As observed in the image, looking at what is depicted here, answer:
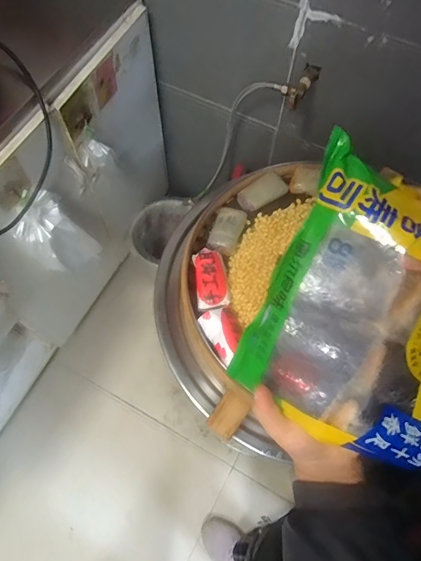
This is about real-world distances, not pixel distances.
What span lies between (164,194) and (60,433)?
2.995 feet

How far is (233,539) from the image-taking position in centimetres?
116.8

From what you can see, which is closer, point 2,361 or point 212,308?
point 212,308

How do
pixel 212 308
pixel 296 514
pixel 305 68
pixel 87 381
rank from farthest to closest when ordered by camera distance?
pixel 87 381, pixel 305 68, pixel 212 308, pixel 296 514

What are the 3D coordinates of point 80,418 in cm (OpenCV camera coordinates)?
(-45.4, 48.4, 139.3)

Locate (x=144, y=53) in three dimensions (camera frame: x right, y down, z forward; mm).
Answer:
(-160, -552, 971)

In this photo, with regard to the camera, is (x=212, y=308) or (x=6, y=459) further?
(x=6, y=459)

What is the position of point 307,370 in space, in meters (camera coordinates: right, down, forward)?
(0.075, 0.070, 0.310)

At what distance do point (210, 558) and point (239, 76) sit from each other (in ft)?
4.375

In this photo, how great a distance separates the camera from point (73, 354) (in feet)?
4.398

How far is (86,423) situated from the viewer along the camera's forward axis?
1387 mm

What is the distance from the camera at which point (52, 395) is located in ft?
4.518

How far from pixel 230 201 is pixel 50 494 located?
116.4 centimetres

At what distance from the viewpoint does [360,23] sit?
0.731 meters

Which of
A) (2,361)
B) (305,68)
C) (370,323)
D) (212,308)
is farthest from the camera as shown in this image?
(2,361)

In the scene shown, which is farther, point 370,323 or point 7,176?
point 7,176

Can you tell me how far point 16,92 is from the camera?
738 millimetres

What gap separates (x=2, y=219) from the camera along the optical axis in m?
0.747

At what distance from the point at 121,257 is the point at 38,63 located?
62.1 cm

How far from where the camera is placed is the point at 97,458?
135.4 cm

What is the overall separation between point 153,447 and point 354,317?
1197mm

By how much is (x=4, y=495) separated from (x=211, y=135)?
4.377 feet

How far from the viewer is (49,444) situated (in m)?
1.381
